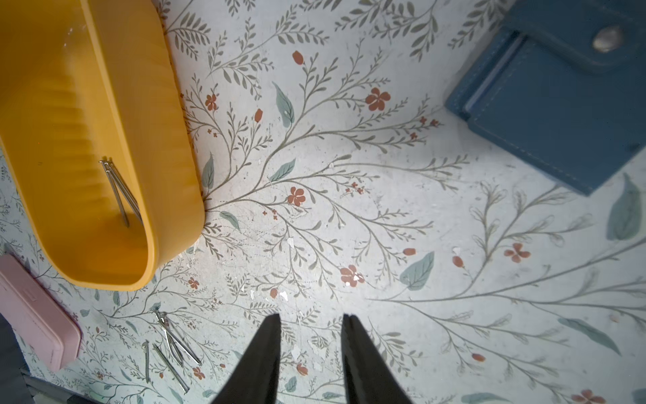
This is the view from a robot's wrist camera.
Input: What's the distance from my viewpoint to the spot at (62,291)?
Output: About 36.5 cm from the camera.
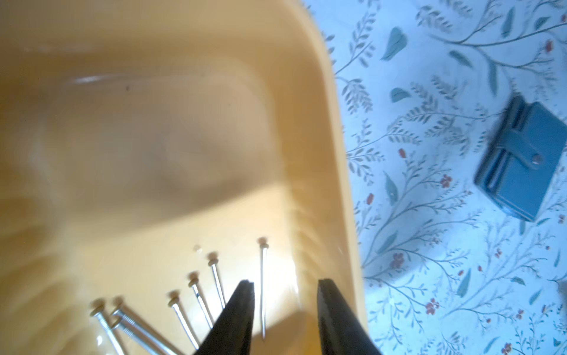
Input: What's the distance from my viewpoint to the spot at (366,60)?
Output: About 16.2 cm from the camera.
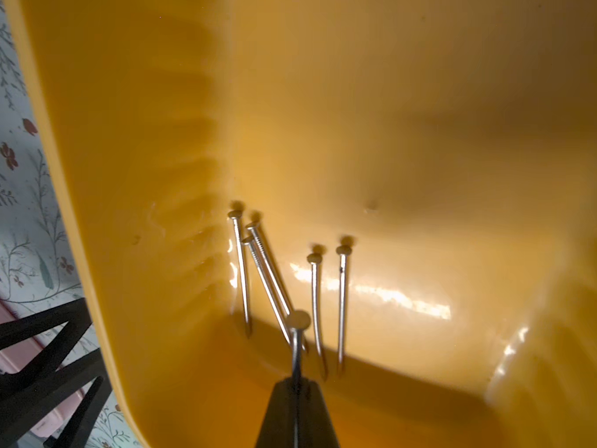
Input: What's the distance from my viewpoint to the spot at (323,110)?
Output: About 10.9 cm from the camera.
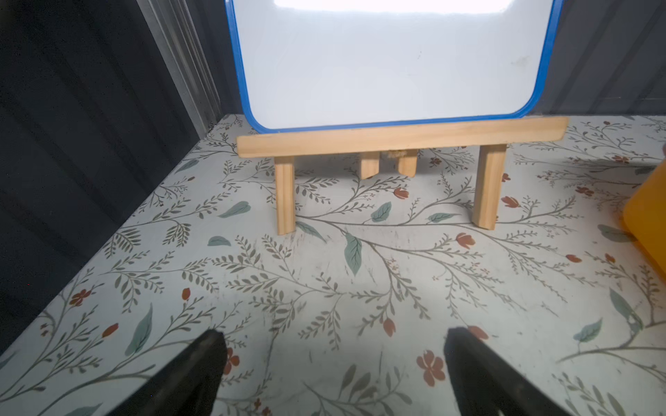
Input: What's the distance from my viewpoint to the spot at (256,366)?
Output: About 14.7 cm from the camera.
